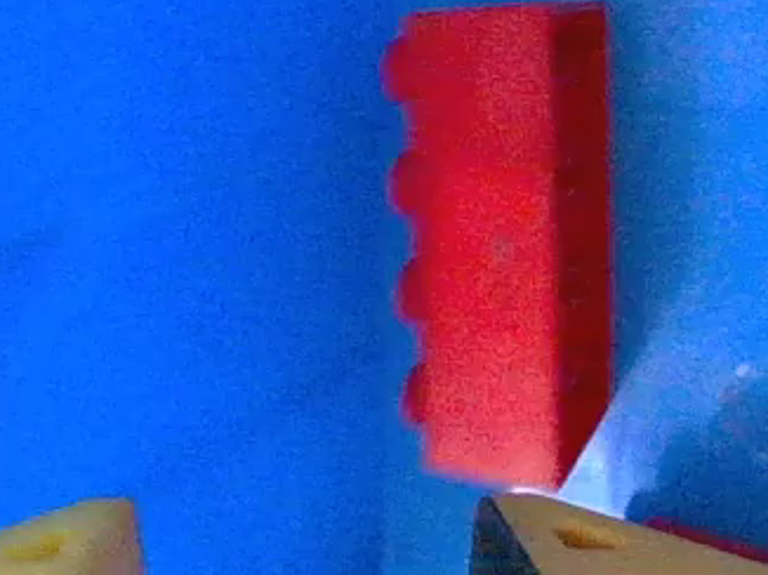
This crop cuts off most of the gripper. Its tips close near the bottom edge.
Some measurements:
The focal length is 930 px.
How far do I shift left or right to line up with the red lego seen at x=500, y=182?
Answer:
Right: 0.025 metres.
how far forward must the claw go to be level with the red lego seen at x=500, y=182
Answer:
Roughly 0.042 metres.
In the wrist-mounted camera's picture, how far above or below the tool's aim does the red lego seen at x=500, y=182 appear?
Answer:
Up: 0.021 metres.
